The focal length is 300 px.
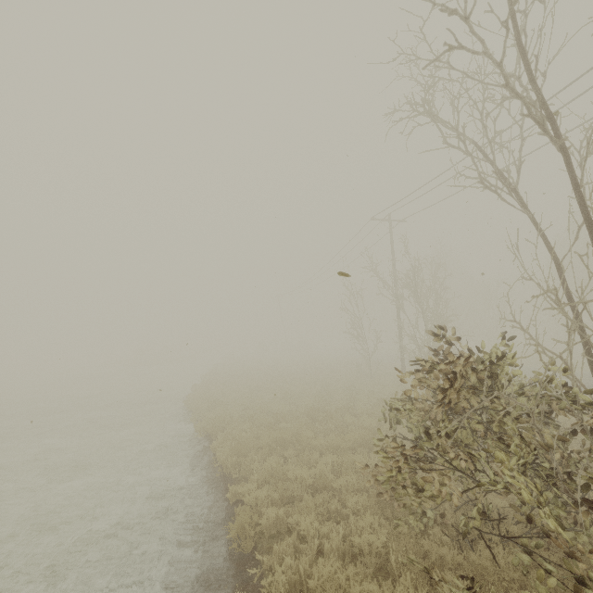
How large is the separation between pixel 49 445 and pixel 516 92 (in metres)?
18.8

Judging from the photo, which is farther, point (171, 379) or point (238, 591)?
point (171, 379)

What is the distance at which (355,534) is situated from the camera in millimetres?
5434

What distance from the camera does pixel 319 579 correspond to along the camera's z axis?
404cm

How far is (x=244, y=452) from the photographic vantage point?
9.00m

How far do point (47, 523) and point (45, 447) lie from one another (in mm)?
6731

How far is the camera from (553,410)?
440cm

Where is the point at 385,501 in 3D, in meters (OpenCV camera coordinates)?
(1.76, 4.03, 5.83)

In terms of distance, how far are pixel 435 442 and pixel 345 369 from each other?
2635cm

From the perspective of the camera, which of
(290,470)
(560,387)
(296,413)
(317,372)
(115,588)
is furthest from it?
(317,372)

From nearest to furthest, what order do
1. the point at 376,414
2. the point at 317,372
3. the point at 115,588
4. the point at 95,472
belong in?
the point at 115,588, the point at 95,472, the point at 376,414, the point at 317,372

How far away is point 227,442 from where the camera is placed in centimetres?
1023

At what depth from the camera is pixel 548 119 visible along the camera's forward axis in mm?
4805

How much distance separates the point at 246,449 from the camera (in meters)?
9.16

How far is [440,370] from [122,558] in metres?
6.96

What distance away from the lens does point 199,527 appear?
6406mm

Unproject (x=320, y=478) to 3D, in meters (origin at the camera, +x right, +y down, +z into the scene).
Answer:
(0.59, 4.52, 7.36)

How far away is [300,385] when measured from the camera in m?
19.7

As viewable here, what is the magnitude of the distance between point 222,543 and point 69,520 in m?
4.50

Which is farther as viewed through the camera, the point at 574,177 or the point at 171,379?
the point at 171,379

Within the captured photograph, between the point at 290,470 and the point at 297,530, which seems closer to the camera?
the point at 297,530

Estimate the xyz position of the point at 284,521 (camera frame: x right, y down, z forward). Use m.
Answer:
(-0.23, 4.55, 6.00)
